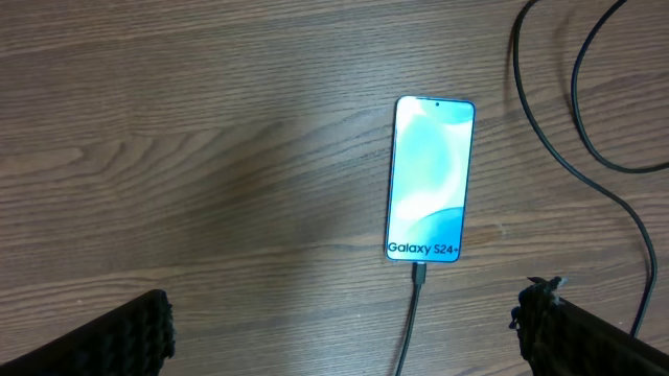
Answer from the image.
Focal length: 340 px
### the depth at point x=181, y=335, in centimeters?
33.7 cm

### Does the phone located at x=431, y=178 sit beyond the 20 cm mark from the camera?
yes

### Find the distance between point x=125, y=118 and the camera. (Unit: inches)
12.2 in

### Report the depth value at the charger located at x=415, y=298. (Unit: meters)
0.346 m

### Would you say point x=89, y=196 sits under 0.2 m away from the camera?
no

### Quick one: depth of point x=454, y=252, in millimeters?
336 mm

